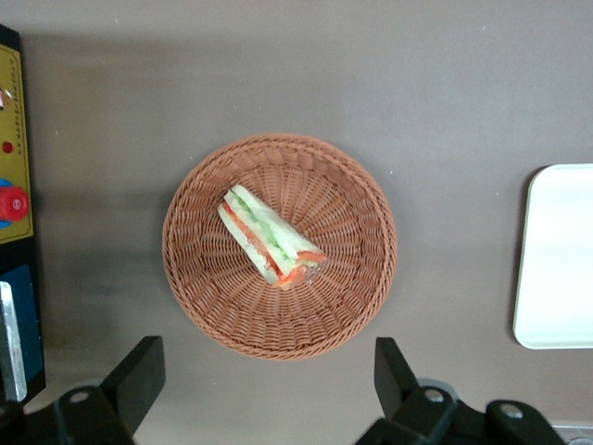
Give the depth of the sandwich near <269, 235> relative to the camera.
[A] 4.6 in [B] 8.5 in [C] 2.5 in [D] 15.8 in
[D] 15.8 in
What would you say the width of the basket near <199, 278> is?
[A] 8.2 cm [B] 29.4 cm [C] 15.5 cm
[B] 29.4 cm
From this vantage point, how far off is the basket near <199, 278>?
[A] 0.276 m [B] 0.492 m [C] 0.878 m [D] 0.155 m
[B] 0.492 m
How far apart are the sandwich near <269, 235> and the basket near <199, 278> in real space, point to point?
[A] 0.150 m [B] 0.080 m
[A] 0.150 m
